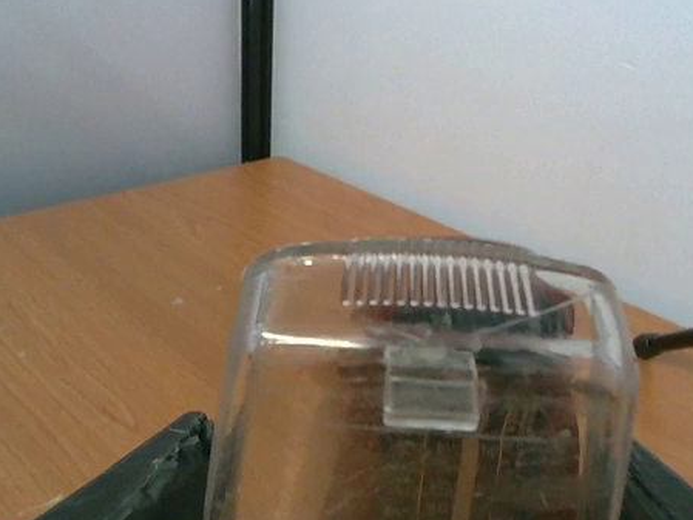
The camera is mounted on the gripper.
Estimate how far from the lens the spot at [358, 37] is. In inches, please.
26
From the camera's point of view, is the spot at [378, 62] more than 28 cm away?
Yes.
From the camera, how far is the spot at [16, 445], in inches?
13
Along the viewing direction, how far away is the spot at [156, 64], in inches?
28
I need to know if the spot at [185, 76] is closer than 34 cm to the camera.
No.
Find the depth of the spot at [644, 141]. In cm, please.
47
